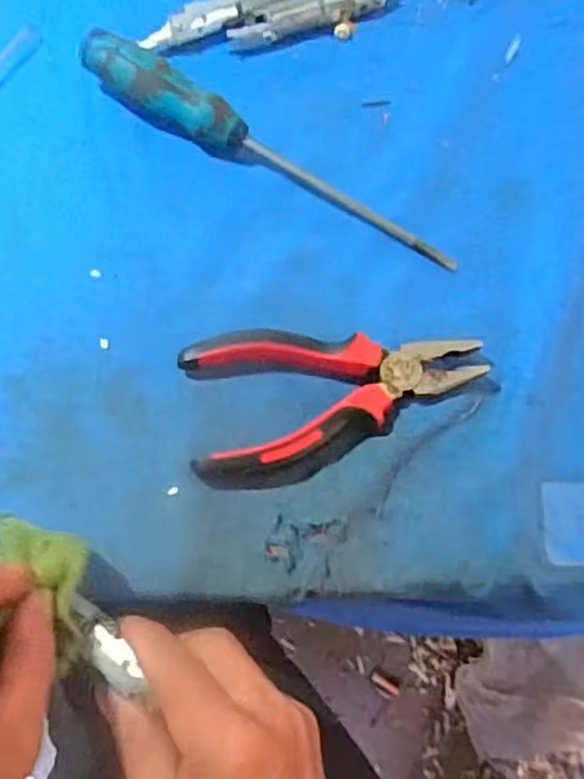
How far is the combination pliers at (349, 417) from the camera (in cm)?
38.2
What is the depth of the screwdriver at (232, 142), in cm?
42.2
